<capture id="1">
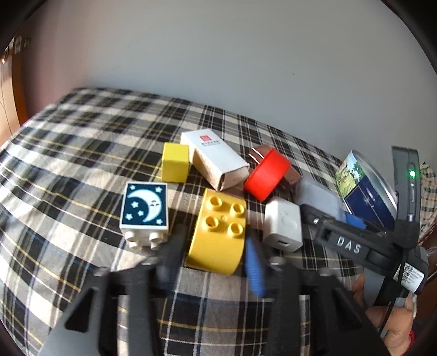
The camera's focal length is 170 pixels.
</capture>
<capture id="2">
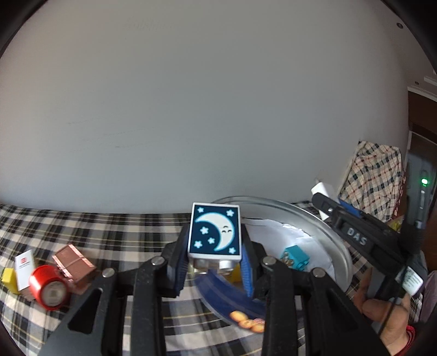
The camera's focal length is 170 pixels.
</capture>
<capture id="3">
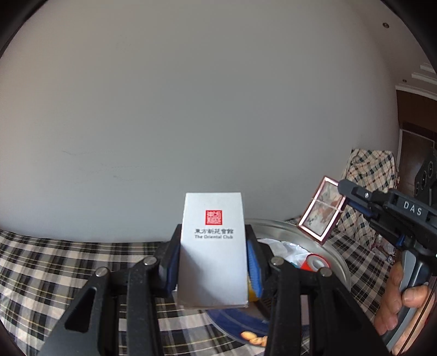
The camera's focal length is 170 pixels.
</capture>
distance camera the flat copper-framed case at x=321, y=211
6.3 inches

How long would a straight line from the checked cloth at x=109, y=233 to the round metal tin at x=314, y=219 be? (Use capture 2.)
15.9 inches

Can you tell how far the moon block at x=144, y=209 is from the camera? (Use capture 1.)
4.0 inches

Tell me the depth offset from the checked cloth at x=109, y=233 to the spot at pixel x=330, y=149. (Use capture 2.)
8.7 inches

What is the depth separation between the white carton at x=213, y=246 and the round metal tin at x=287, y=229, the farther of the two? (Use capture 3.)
9.9 inches

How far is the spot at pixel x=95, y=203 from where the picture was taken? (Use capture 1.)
4.8 inches

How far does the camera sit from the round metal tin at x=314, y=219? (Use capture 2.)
11.8 inches

